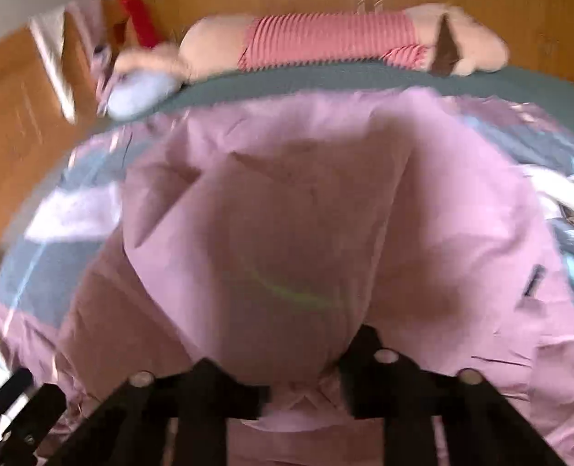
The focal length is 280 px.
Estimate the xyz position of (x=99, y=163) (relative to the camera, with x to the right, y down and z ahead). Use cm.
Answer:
(-44.9, -16.2, 54.8)

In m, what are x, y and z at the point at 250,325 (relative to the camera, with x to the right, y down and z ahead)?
(-0.012, 0.029, 0.085)

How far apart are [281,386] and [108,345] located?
0.17 meters

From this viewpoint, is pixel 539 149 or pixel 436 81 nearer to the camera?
pixel 539 149

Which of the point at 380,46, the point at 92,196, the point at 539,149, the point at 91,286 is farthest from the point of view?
the point at 380,46

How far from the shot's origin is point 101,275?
8.47 inches

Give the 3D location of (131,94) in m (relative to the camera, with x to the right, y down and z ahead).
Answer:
(-0.458, -0.399, 0.657)

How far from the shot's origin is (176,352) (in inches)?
7.20

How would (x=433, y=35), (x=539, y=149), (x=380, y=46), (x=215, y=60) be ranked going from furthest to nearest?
(x=215, y=60) → (x=380, y=46) → (x=433, y=35) → (x=539, y=149)

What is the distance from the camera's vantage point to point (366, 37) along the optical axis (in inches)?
24.96

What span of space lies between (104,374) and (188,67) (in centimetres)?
88.1

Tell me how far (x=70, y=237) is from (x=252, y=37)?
0.73 m

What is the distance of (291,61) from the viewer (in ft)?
2.37

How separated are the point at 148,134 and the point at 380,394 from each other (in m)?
0.68

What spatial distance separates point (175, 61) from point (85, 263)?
71.6 centimetres

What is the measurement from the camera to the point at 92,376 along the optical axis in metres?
0.16

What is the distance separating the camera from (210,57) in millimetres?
728

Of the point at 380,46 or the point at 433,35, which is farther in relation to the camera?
the point at 380,46

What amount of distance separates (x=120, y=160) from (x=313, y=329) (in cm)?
60.9

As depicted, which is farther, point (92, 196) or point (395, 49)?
point (395, 49)

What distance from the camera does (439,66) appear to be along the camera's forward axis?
565 millimetres

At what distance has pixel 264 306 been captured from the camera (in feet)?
0.29

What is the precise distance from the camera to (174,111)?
25.85 inches
